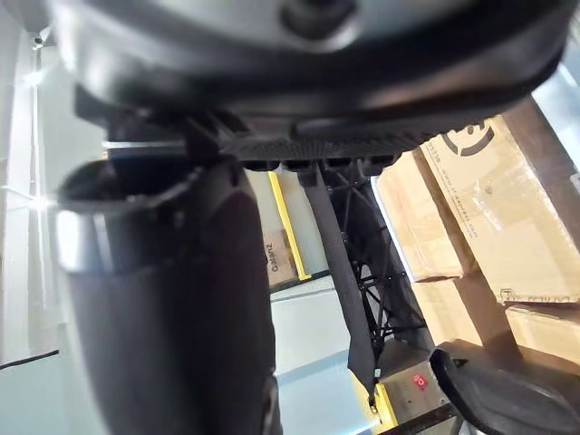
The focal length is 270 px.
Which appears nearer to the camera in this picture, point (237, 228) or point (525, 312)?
point (237, 228)

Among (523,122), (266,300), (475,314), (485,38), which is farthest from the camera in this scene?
(475,314)

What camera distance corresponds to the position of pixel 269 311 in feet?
0.250

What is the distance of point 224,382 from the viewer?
6.2 cm

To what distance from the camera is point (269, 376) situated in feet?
0.247

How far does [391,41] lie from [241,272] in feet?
0.183

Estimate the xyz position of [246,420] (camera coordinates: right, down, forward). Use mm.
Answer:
(-12, 49, 68)

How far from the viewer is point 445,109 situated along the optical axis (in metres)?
0.062

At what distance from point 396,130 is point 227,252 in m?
0.053

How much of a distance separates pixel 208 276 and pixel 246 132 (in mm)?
35

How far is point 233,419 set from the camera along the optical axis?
0.064 metres

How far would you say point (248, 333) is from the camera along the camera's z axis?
66 millimetres

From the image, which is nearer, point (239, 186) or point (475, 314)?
point (239, 186)

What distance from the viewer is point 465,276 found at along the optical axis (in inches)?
15.29

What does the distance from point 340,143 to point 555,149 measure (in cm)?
29.8

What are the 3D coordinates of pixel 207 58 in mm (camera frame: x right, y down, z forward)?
(-16, -30, 50)

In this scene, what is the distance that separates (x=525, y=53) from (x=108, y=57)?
0.263 ft

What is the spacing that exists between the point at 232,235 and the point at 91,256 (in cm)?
2.7

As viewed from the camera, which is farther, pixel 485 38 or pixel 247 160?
pixel 247 160

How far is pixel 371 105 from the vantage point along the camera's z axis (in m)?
0.061

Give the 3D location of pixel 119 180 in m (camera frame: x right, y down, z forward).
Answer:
(-0.034, -0.008, 0.053)

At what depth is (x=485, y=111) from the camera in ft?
0.208

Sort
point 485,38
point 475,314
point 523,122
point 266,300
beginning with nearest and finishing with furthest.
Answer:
1. point 485,38
2. point 266,300
3. point 523,122
4. point 475,314
